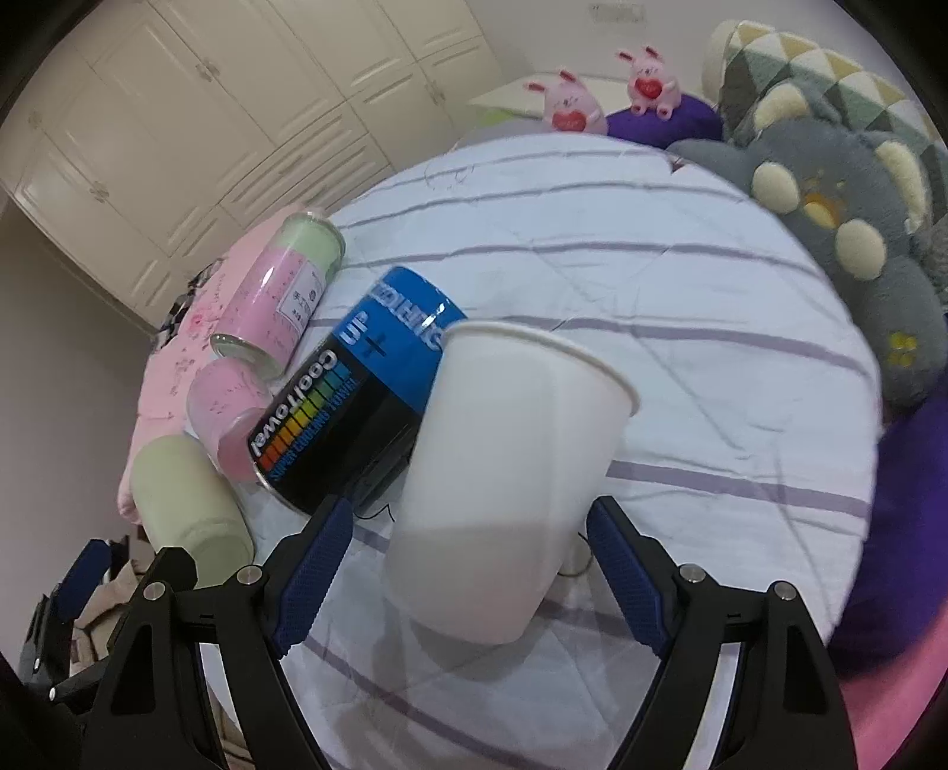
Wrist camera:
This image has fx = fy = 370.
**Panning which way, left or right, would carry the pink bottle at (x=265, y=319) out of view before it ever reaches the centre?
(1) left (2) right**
(2) right

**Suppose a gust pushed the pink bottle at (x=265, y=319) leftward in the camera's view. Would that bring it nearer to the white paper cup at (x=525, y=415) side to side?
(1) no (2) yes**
(1) no

